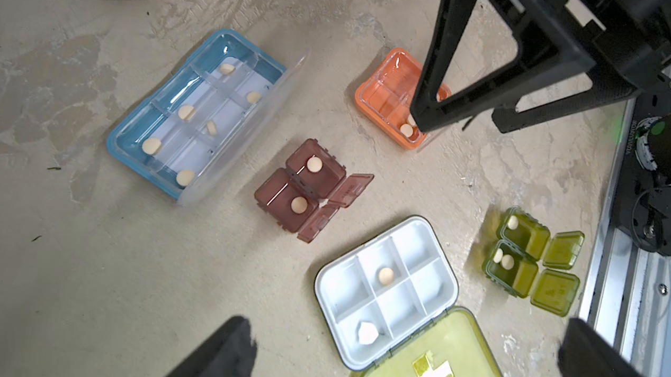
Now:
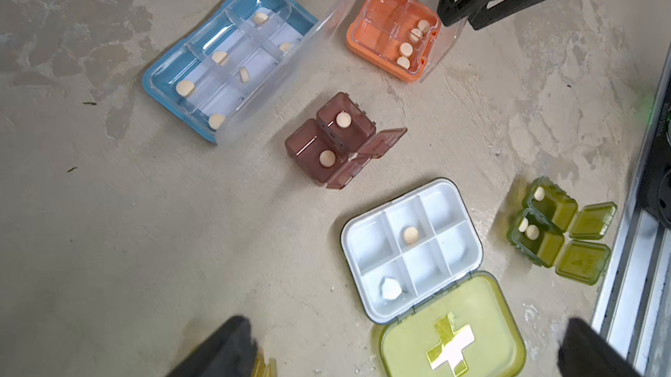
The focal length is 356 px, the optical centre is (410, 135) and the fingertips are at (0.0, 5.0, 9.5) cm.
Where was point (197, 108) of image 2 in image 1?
[165, 165]
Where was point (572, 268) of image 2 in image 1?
[545, 298]
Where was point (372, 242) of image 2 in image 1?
[347, 287]
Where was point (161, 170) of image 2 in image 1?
[130, 231]
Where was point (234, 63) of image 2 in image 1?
[202, 117]
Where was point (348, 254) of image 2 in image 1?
[322, 301]
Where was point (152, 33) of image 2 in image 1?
[117, 91]
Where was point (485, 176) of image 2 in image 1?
[459, 209]
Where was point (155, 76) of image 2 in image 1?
[121, 136]
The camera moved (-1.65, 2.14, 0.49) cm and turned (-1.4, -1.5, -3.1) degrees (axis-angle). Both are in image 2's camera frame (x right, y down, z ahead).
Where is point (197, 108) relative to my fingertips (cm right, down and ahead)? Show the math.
Match in image 1: (165, 165)
Lens distortion: small, but non-square pixels can throw off triangulation
Estimated depth ≈ 23.5 cm
Right of the camera = (x - centre x) * depth / focal length = (197 - 410) * 23.5 / 356 = -14.1 cm
Down from the camera = (y - centre y) * depth / focal length = (108 - 135) * 23.5 / 356 = -1.8 cm
Offset = (right, down, depth) - fingertips = (-14.1, -1.8, 23.5) - (0.0, 5.0, 9.5) = (-14.1, -6.8, 14.0) cm
Would closing now pinch that exact spot? no
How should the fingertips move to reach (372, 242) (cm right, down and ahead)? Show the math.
Match in image 1: (347, 287)
Lens distortion: small, but non-square pixels can throw off triangulation
Estimated depth ≈ 24.2 cm
Right of the camera ≈ -2.6 cm
Down from the camera ≈ 6.8 cm
Offset = (right, down, depth) - fingertips = (-2.6, 6.8, 24.2) - (0.0, 5.0, 9.5) = (-2.6, 1.8, 14.7) cm
Would closing now pinch that exact spot? no
